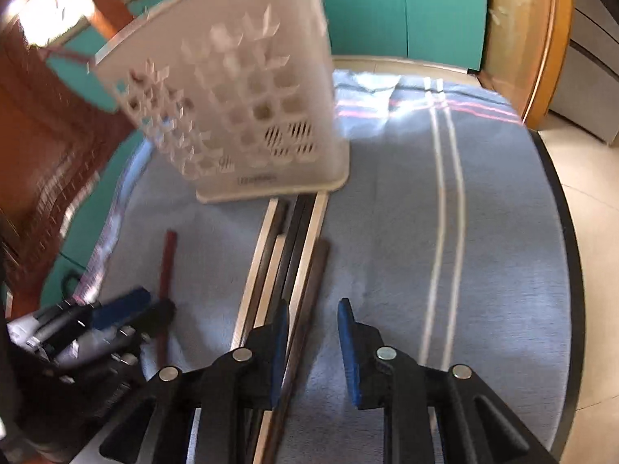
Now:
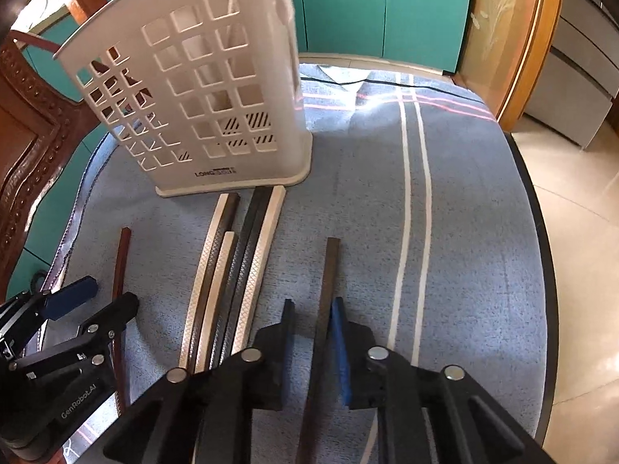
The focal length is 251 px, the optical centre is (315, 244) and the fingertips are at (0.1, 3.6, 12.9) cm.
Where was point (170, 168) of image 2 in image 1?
[212, 175]
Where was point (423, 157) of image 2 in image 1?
[455, 163]
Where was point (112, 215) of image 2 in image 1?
[152, 221]
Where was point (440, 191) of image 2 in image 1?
[471, 196]
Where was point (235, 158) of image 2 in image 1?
[277, 165]
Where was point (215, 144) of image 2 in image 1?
[257, 152]
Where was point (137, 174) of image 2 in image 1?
[177, 180]
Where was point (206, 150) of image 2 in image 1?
[248, 157]
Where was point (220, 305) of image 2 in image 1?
[268, 309]
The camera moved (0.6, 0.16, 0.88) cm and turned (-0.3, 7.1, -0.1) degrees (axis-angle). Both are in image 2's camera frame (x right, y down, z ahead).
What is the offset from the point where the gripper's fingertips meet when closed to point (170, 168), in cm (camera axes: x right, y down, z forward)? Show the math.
Same point in image 1: (212, 175)
Lens distortion: too large to triangulate
Estimated depth ≈ 16.0 cm
Right of the camera ≈ -10.9 cm
Down from the camera ≈ -5.8 cm
Offset = (right, down, depth) - fingertips = (-10.9, -5.8, 16.0) - (0.1, 3.6, 12.9) = (-11.0, -9.4, 3.1) cm
If I closed now, would that point be between the fingertips? no
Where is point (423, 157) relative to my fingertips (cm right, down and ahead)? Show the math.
Same point in image 1: (455, 163)
Lens distortion: too large to triangulate
Estimated depth ≈ 15.9 cm
Right of the camera ≈ 7.7 cm
Down from the camera ≈ -6.2 cm
Offset = (right, down, depth) - fingertips = (7.7, -6.2, 15.9) - (0.1, 3.6, 12.9) = (7.6, -9.8, 3.0) cm
If I closed now, would that point be between the fingertips? no
